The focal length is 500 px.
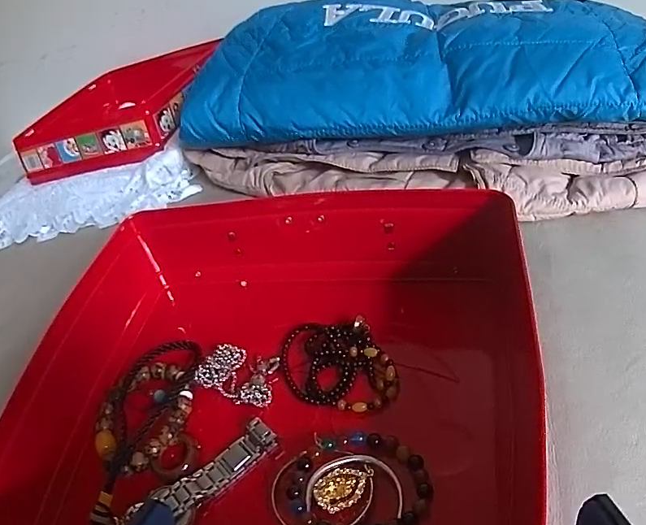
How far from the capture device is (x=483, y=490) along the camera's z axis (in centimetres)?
20.3

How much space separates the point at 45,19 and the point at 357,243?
749mm

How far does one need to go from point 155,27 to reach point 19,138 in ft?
0.860

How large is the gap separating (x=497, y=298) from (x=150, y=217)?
0.232m

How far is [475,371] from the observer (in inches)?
10.08

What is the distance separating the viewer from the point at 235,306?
0.338 metres

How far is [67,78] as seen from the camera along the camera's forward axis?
75.4cm

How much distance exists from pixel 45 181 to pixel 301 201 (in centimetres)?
44.5

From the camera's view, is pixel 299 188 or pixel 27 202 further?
pixel 27 202

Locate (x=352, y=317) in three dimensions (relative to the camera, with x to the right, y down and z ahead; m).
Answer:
(0.018, 0.034, 0.307)

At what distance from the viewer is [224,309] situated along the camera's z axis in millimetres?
338

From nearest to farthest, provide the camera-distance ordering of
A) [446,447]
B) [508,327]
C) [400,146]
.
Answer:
[446,447], [508,327], [400,146]

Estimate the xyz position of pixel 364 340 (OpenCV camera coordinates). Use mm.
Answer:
(24, 44, 282)

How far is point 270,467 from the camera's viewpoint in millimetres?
236

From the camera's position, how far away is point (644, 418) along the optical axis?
0.687 ft

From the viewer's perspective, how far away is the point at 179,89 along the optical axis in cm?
54.6

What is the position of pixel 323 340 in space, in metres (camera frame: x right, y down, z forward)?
(0.000, 0.046, 0.294)

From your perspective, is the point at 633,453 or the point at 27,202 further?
the point at 27,202

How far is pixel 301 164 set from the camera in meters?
0.438

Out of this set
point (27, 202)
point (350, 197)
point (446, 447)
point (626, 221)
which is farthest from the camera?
point (27, 202)

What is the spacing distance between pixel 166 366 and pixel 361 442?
0.135m

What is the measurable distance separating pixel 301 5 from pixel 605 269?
42.1 centimetres

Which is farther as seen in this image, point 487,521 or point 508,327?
point 508,327
